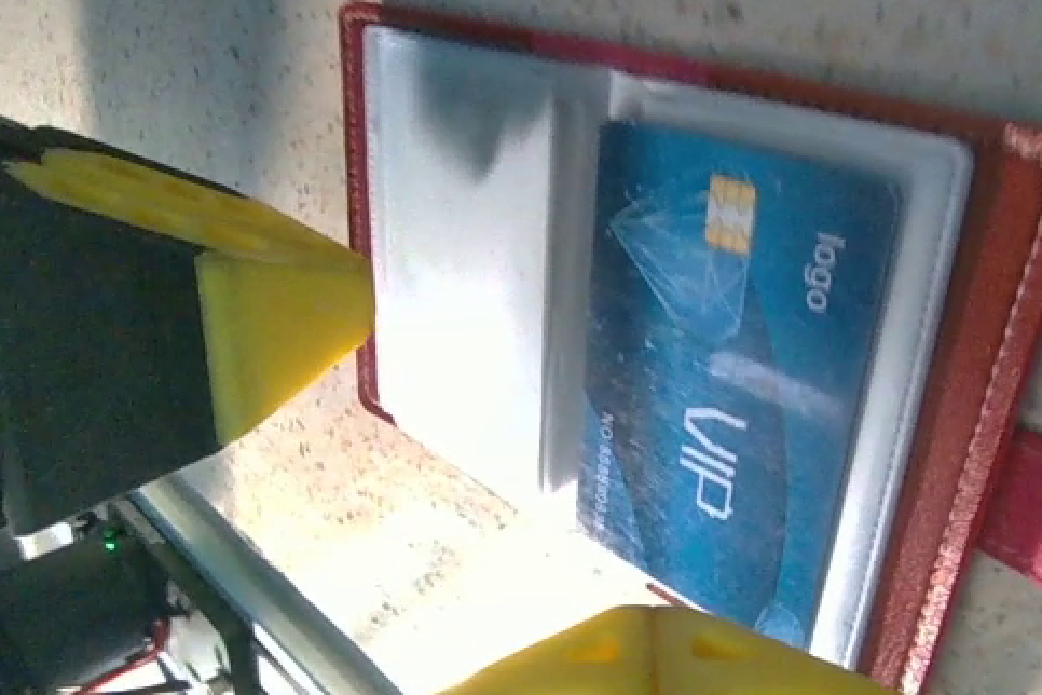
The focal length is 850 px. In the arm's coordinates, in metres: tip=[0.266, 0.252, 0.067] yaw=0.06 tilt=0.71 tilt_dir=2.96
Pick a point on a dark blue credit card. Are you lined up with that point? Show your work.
Dark blue credit card: at (743, 257)
Going straight down, the gripper lands at: (862, 486)
Offset right in the picture ≈ -0.022 m
Offset up in the picture ≈ 0.033 m
Picture right, in the arm's axes = (cos(yaw), sin(yaw)) = (cos(0.06), sin(0.06)) = (0.998, 0.060)
Picture up, in the arm's axes = (-sin(yaw), cos(yaw)) = (-0.060, 0.998)
Move = offset right × picture right + offset up × picture up = -0.022 × (0.998, 0.060) + 0.033 × (-0.060, 0.998) = (-0.024, 0.032) m
New position = tip + move = (0.266, 0.252) + (-0.024, 0.032) = (0.242, 0.284) m
Length of the move = √((-0.024)² + 0.032²) = 0.040 m
Lined up (within 0.02 m)? 0.040 ≥ 0.02, so no
